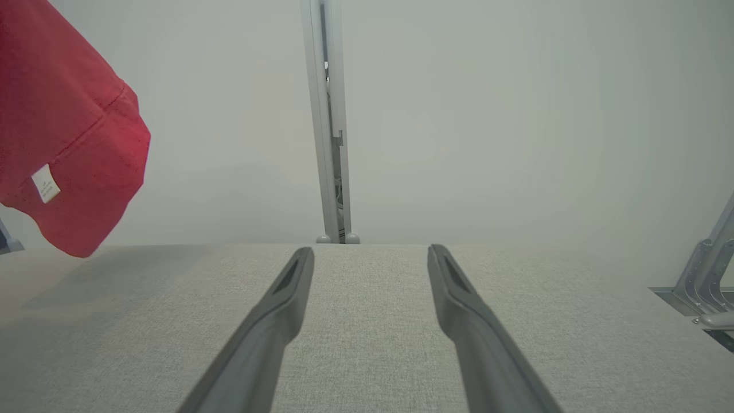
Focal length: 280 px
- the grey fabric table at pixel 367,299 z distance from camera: 307 millimetres.
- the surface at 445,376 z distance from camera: 220 millimetres.
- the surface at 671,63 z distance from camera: 538 millimetres.
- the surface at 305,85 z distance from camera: 599 millimetres.
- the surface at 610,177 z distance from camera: 643 millimetres.
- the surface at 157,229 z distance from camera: 753 millimetres.
